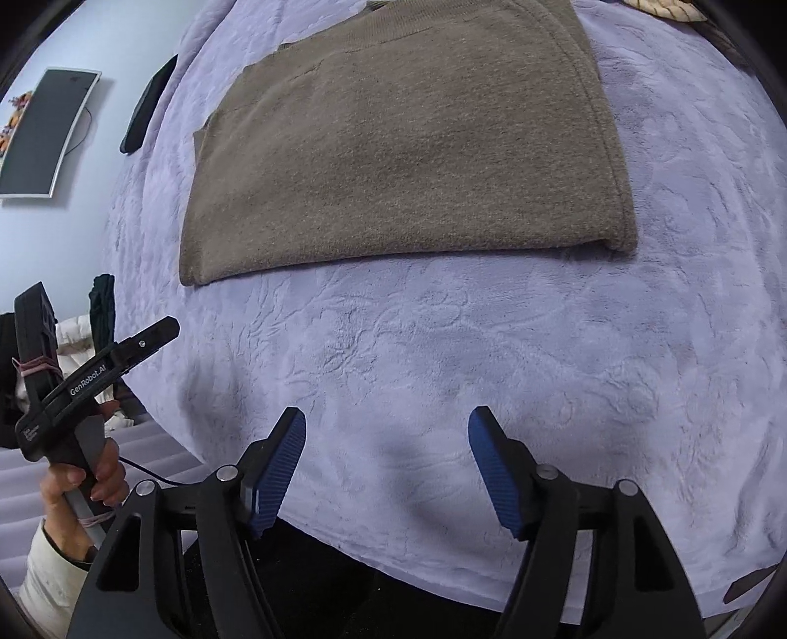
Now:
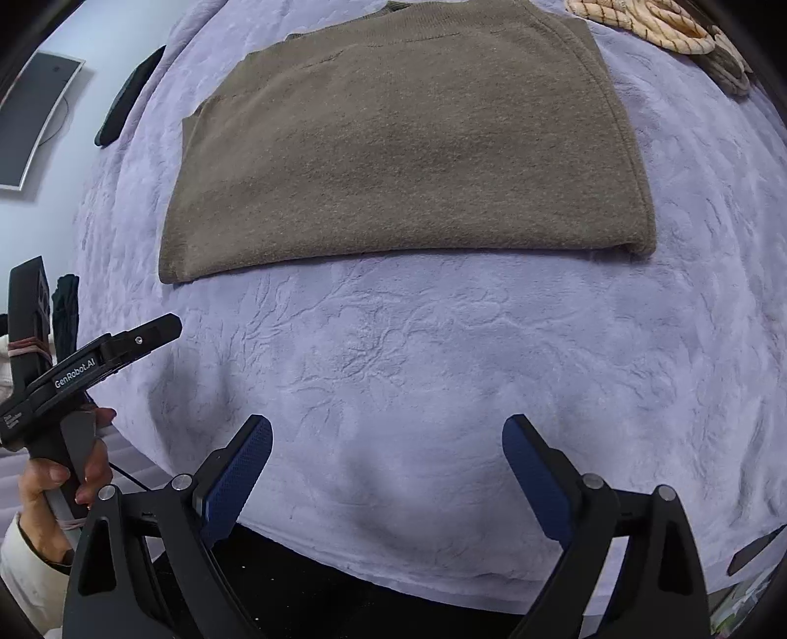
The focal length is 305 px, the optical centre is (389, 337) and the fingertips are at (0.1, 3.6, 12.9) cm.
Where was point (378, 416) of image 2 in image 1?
[354, 408]
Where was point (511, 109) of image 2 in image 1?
[476, 103]
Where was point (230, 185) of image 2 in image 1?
[233, 197]
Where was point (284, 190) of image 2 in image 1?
[275, 202]
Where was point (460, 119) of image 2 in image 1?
[422, 120]
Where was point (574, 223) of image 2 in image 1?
[537, 220]
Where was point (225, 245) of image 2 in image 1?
[231, 253]
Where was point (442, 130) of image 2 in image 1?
[404, 135]
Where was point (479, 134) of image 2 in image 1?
[440, 134]
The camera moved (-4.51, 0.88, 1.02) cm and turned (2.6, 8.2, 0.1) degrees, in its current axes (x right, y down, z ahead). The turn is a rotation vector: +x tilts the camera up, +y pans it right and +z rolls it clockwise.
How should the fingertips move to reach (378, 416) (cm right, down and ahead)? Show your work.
Same point in image 1: (354, 408)
Lens distortion: small
Corrected for the turn = (354, 408) rotated by (-2.6, -8.2, -0.1) degrees = (308, 425)
Disparity in x = 308 − 378 = -70 px
Pixels from centre = 308 − 389 = -81 px
Depth = (focal length × move right − pixels from centre × move ahead) ÷ disparity = (305 × (-4.51) − (-81) × 1.02) ÷ (-70) = (-1375.55 − (-82.62)) ÷ (-70) = -1292.93 ÷ (-70) = 18.5 cm
Right of the camera ≈ -0.7 cm
Down from the camera ≈ 5.0 cm
Offset = (right, down, depth) − fingertips = (-0.7, 5.0, 18.5) − (0.1, 3.6, 12.9) = (-0.8, 1.4, 5.6) cm
Between the fingers? no
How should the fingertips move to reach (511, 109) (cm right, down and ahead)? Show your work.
Same point in image 1: (476, 103)
Lens distortion: too large to triangulate
Estimated depth ≈ 14.0 cm
Right of the camera ≈ 7.7 cm
Down from the camera ≈ -14.3 cm
Offset = (right, down, depth) − fingertips = (7.7, -14.3, 14.0) − (0.1, 3.6, 12.9) = (7.6, -17.9, 1.1) cm
Between the fingers? no
